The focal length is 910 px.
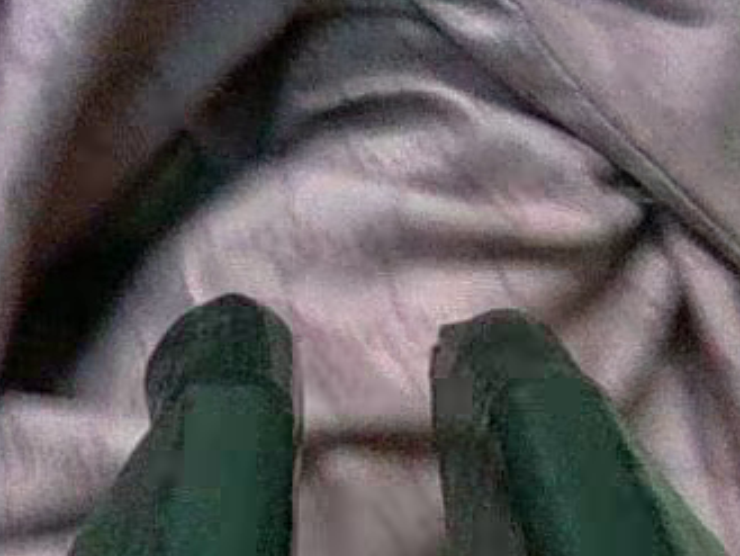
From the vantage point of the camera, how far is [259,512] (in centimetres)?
6.5

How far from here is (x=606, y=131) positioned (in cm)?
15.6

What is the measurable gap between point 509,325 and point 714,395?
84 millimetres

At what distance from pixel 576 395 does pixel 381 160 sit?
0.079 m

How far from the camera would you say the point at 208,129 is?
0.159m

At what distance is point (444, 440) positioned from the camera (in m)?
0.099

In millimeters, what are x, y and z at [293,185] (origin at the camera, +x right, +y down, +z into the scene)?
(-13, -15, 148)

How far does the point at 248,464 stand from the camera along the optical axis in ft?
0.224

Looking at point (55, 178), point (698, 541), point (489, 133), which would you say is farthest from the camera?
point (489, 133)

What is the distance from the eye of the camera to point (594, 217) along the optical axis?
0.156 metres

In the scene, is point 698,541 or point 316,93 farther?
point 316,93

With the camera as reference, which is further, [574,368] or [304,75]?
[304,75]

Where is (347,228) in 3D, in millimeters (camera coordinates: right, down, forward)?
(-4, -8, 145)

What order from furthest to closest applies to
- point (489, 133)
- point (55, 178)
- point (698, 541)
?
point (489, 133), point (55, 178), point (698, 541)

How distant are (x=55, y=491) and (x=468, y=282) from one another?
70 millimetres

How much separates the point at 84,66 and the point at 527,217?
7.2 centimetres

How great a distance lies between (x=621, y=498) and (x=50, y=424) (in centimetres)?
9.4

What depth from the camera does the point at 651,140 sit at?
158 millimetres

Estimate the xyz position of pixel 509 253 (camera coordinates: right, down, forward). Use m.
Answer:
(0.022, -0.004, 0.149)

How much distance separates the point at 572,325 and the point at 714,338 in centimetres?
3.1

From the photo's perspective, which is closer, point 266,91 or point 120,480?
point 120,480

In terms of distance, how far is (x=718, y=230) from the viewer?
0.543ft

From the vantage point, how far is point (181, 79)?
0.144m
